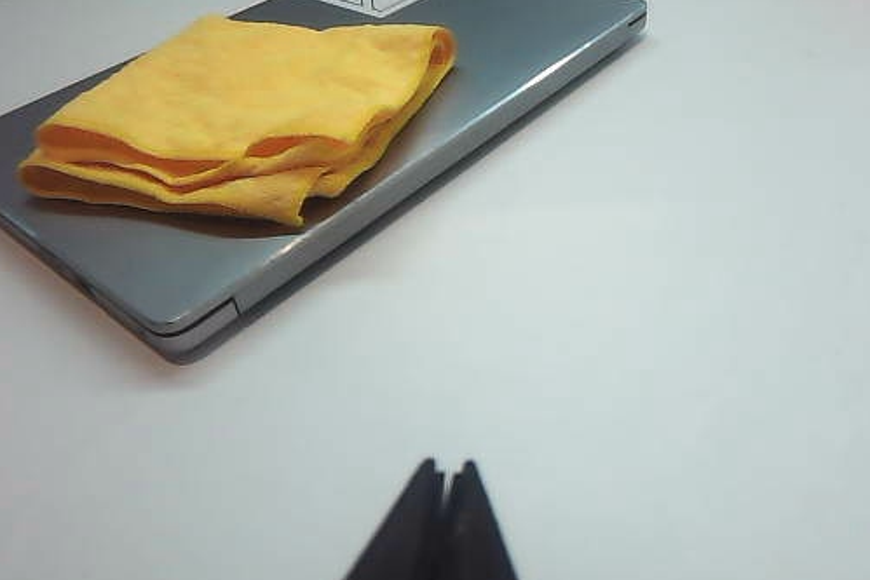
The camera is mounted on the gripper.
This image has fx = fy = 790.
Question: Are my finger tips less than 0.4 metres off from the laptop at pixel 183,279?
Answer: yes

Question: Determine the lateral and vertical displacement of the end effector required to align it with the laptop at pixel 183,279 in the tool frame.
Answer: 0.121 metres to the left, then 0.103 metres down

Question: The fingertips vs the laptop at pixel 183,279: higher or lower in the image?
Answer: lower

